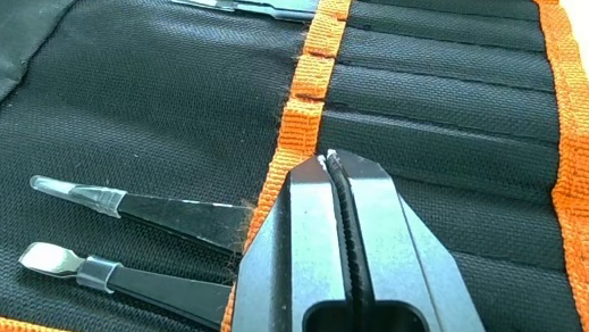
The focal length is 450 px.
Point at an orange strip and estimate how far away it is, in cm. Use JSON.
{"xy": [299, 129], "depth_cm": 11.6}
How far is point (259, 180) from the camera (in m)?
0.110
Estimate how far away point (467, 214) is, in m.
0.104
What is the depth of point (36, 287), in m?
0.096
